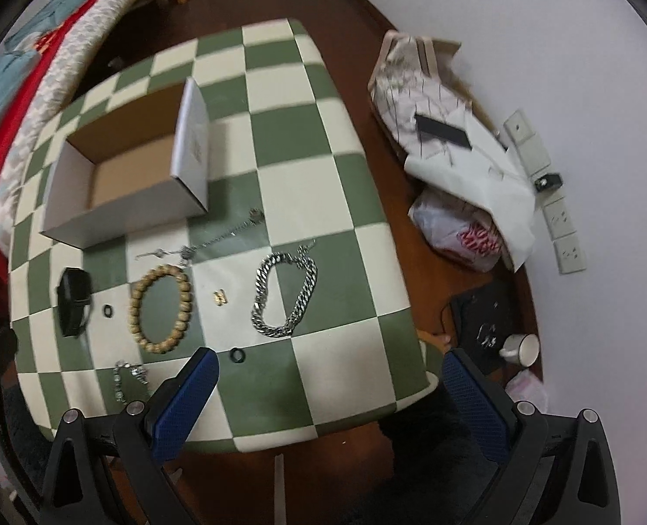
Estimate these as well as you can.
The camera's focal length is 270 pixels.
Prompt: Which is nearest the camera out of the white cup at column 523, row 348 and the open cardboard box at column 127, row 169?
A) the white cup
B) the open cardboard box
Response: B) the open cardboard box

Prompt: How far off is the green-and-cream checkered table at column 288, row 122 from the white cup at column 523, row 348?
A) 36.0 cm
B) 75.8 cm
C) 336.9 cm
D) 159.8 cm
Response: B) 75.8 cm

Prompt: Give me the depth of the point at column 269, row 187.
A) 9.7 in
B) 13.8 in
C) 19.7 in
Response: A) 9.7 in

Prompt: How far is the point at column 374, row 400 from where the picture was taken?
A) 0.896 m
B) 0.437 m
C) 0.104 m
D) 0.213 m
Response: D) 0.213 m

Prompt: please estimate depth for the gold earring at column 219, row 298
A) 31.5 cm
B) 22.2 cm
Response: B) 22.2 cm

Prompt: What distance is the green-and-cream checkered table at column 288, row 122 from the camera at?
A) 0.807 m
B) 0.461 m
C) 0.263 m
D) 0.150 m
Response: C) 0.263 m

